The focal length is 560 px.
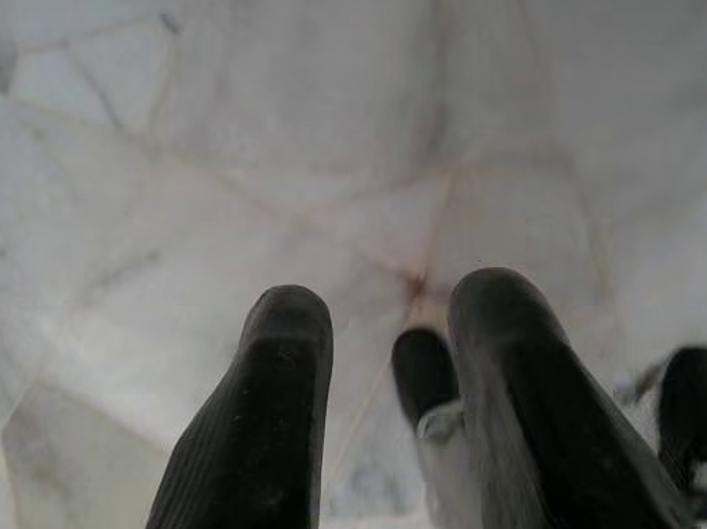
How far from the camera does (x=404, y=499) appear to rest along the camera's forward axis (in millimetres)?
634

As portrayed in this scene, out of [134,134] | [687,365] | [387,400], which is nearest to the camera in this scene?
[687,365]

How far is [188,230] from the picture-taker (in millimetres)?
694

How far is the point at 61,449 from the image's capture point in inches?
26.43

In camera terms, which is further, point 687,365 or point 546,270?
point 546,270

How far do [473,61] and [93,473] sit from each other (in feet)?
2.239

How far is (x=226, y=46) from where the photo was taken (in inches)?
28.31

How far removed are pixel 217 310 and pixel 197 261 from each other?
66 mm

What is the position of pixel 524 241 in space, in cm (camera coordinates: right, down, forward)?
(20.2, -2.6, 66.6)

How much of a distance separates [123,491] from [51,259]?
29.8 cm

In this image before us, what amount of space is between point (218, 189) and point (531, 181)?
38.0 cm

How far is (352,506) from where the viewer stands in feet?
2.090

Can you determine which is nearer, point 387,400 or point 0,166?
point 387,400

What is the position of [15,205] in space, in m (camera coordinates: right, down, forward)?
(-0.429, -0.074, 0.712)

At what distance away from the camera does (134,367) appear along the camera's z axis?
67.8cm

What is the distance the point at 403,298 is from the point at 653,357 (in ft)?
0.973

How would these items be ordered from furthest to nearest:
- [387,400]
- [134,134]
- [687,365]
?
[134,134] > [387,400] > [687,365]

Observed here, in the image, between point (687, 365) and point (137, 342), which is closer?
point (687, 365)

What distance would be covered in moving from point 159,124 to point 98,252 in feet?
0.583

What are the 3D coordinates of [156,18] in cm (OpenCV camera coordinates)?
(-25.4, -31.6, 73.1)

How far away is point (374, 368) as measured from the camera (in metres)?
0.657

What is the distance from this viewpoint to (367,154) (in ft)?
2.262

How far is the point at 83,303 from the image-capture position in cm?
69.2
